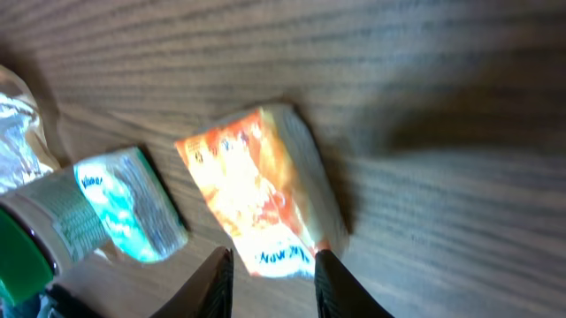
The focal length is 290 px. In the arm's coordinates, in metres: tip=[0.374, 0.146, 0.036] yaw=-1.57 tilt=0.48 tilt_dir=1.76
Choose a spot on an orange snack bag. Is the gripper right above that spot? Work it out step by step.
Orange snack bag: pixel (252, 159)
Going straight down, the gripper lands at: (302, 227)
Offset right in the image ≈ -0.022 m
Offset up in the image ≈ 0.023 m
Image right, in the arm's axes = (cos(yaw), sin(yaw)) = (cos(-1.57), sin(-1.57)) = (0.001, -1.000)
Image up, in the arm's axes = (-sin(yaw), cos(yaw)) = (1.000, 0.001)
Move = offset right * image right + offset up * image up = -0.022 * (0.001, -1.000) + 0.023 * (1.000, 0.001) = (0.023, 0.022) m
Target = tip + move = (0.374, 0.146) + (0.023, 0.022) = (0.397, 0.168) m
Distance to move = sqrt(0.023^2 + 0.022^2) = 0.032 m
Lined up (within 0.02 m)? 0.032 >= 0.02, so no
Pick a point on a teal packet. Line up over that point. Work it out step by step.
Teal packet: pixel (120, 186)
Going straight down, the gripper lands at: (302, 227)
Offset right in the image ≈ -0.118 m
Offset up in the image ≈ -0.021 m (measured in the arm's xy plane; from this camera angle, the point appears above the landing spot)
Image right, in the arm's axes = (cos(yaw), sin(yaw)) = (cos(-1.57), sin(-1.57)) = (0.001, -1.000)
Image up, in the arm's axes = (-sin(yaw), cos(yaw)) = (1.000, 0.001)
Move = offset right * image right + offset up * image up = -0.118 * (0.001, -1.000) + (-0.021) * (1.000, 0.001) = (-0.021, 0.118) m
Target = tip + move = (0.374, 0.146) + (-0.021, 0.118) = (0.353, 0.264) m
Distance to move = sqrt((-0.021)^2 + 0.118^2) = 0.120 m
Lined up already (within 0.02 m)? 0.120 >= 0.02, so no
